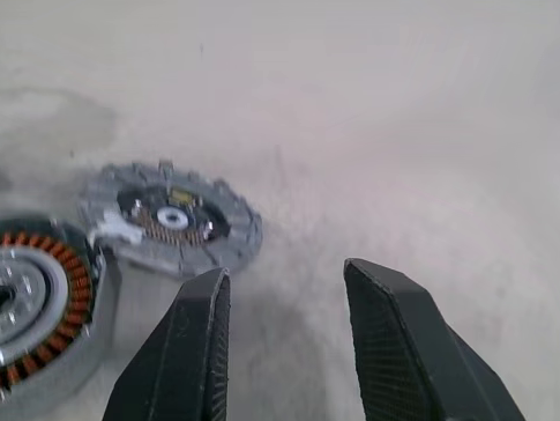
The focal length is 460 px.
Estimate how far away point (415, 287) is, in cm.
7.8
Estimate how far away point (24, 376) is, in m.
0.141
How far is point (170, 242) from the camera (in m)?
0.188
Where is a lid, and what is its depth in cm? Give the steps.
Position in the image: (171, 220)
Opposite edges: (85, 189), (257, 249)
Apparent size = √((257 − 85)² + (249 − 189)²) = 182 px
Actual size ≈ 8.0 cm
Depth = focal length × actual size / apparent size = 460 × 8.0 / 182 = 20.2 cm
